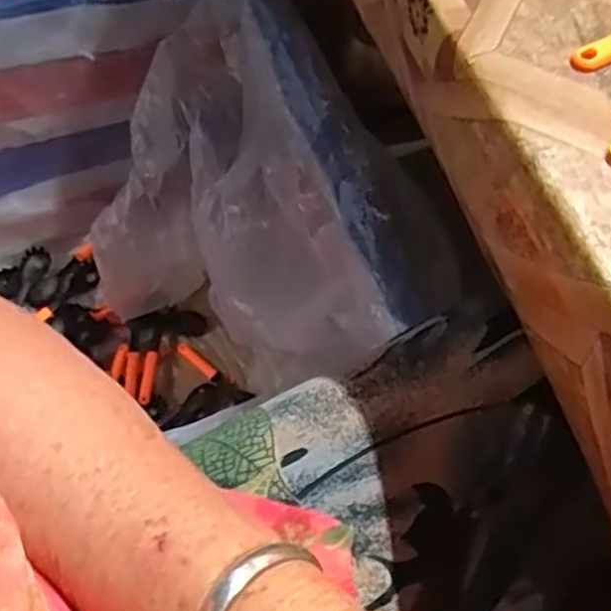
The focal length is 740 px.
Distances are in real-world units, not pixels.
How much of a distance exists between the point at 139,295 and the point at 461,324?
63.0cm

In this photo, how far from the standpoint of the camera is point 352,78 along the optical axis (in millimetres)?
1163

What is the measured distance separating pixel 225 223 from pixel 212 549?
0.634m

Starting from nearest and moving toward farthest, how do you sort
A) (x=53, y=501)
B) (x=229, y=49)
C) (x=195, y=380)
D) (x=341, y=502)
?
(x=53, y=501)
(x=341, y=502)
(x=229, y=49)
(x=195, y=380)

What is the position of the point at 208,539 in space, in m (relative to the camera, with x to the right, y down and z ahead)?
(-0.026, 0.064, 0.204)

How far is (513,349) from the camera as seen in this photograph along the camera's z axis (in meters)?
0.473

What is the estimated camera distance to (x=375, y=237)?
2.187ft

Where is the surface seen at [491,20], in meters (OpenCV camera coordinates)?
(0.096, -0.148, 0.378)

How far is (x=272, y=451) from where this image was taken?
43.5 centimetres

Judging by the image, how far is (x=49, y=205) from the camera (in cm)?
108.0

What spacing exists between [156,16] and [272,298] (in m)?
0.368

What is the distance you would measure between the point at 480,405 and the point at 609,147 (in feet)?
0.617

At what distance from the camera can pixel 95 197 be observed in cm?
109.4

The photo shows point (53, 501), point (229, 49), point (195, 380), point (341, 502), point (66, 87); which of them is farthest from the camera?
point (195, 380)

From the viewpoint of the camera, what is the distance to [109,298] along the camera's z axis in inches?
40.59

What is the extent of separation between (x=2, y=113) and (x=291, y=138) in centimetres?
43.4

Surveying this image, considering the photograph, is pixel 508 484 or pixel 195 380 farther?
pixel 195 380

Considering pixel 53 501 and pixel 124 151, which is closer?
pixel 53 501

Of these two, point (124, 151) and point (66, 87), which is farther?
point (124, 151)

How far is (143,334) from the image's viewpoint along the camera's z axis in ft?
3.560

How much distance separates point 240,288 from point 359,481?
0.432 metres

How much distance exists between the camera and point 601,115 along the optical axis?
34.4 cm

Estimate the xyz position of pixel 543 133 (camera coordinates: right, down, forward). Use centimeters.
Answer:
(11.1, -8.0, 33.9)
